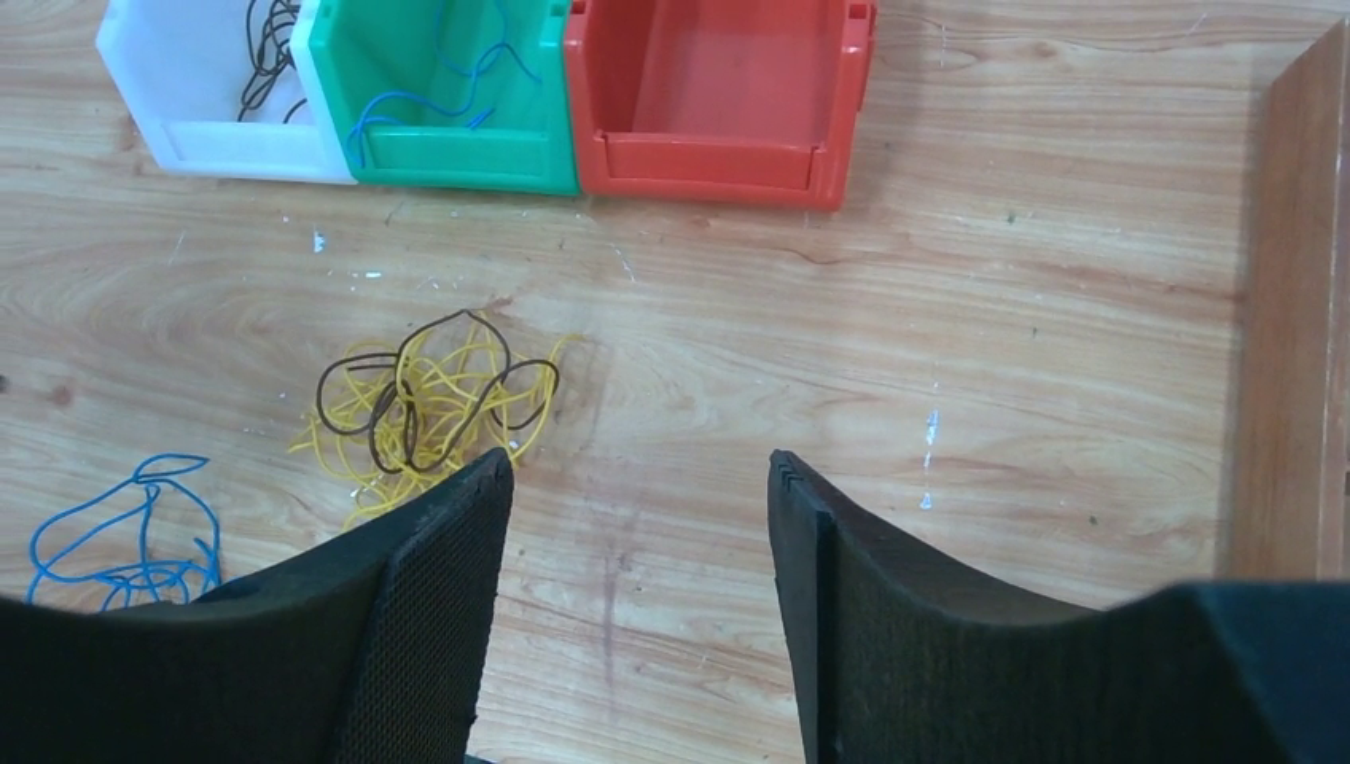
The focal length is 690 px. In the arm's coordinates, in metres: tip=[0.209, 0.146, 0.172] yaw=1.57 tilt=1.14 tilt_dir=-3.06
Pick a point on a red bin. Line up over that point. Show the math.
Red bin: pixel (715, 83)
Going straight down, the gripper lands at: (723, 517)
Error right in the image: about 0.001 m
Error up in the image: about 0.218 m
Image right, in the arm's axes = (cos(yaw), sin(yaw)) = (cos(1.57), sin(1.57)) = (0.001, 1.000)
Image up, in the arm's axes = (-sin(yaw), cos(yaw)) = (-1.000, 0.001)
Move = error right * image right + error up * image up = 0.001 * (0.001, 1.000) + 0.218 * (-1.000, 0.001) = (-0.218, 0.001) m
Target = tip + move = (0.209, 0.146) + (-0.218, 0.001) = (-0.009, 0.147) m
Length of the move = sqrt((-0.218)^2 + 0.001^2) = 0.218 m
Already lined up (within 0.02 m)? 0.218 >= 0.02, so no
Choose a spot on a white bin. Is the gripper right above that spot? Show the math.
White bin: pixel (171, 40)
Going straight down, the gripper lands at: (723, 517)
Error right in the image: about -0.280 m
Error up in the image: about 0.245 m
Image right, in the arm's axes = (cos(yaw), sin(yaw)) = (cos(1.57), sin(1.57)) = (0.001, 1.000)
Image up, in the arm's axes = (-sin(yaw), cos(yaw)) = (-1.000, 0.001)
Move = error right * image right + error up * image up = -0.280 * (0.001, 1.000) + 0.245 * (-1.000, 0.001) = (-0.245, -0.280) m
Target = tip + move = (0.209, 0.146) + (-0.245, -0.280) = (-0.036, -0.134) m
Length of the move = sqrt((-0.245)^2 + (-0.280)^2) = 0.372 m
Lined up (within 0.02 m)? 0.372 >= 0.02, so no
